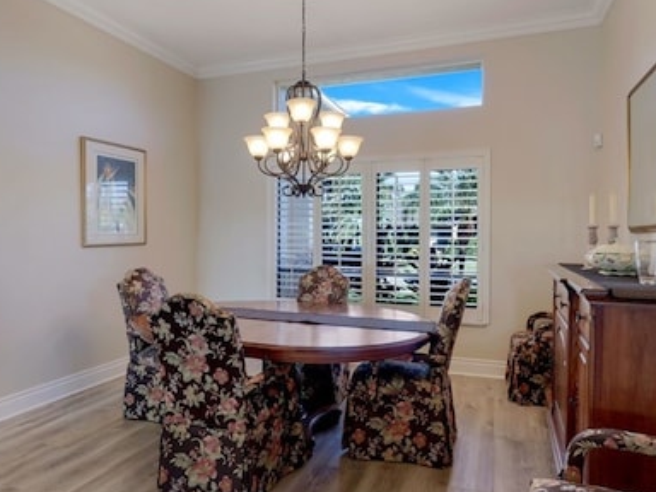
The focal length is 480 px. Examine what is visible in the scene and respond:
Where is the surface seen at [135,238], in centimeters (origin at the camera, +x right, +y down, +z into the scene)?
(-183, -7, 463)

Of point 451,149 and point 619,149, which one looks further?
point 451,149

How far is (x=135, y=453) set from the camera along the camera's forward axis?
2.88m

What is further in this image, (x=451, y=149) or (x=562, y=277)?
(x=451, y=149)

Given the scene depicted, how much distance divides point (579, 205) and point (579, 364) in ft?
7.83

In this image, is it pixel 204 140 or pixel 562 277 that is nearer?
pixel 562 277

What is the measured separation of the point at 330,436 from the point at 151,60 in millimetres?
3904

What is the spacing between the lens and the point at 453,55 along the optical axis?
176 inches

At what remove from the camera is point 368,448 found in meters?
2.82

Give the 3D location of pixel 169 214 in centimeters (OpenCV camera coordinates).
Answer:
(-166, -33, 510)

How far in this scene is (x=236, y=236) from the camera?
17.6ft

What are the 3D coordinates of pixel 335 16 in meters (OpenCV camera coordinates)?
(0.07, -1.94, 4.10)

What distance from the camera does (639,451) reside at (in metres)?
1.53

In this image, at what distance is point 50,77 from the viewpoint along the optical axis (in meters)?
3.73

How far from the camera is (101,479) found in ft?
8.47

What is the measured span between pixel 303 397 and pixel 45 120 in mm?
2833

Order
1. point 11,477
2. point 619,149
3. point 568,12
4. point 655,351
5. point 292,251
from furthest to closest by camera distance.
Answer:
point 292,251, point 568,12, point 619,149, point 11,477, point 655,351

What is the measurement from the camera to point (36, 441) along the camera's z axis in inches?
119

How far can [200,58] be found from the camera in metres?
5.17

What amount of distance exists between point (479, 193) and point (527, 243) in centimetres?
61

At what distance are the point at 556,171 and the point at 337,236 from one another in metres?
2.08

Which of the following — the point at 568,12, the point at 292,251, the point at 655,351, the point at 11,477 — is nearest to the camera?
the point at 655,351

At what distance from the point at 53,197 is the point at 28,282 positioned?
0.69 metres
